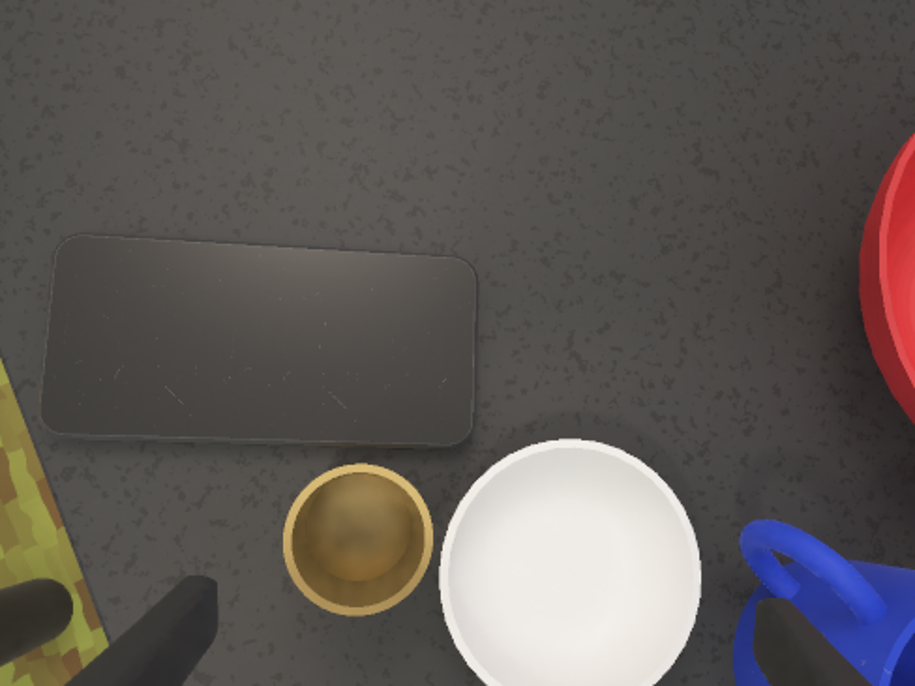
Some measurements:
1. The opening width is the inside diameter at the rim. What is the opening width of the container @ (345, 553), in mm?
40 mm
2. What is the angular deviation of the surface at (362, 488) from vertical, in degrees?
90°
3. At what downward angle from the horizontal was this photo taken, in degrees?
78°
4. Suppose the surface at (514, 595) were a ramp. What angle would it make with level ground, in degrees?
0°
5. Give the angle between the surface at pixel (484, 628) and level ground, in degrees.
47°
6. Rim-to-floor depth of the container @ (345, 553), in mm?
63 mm
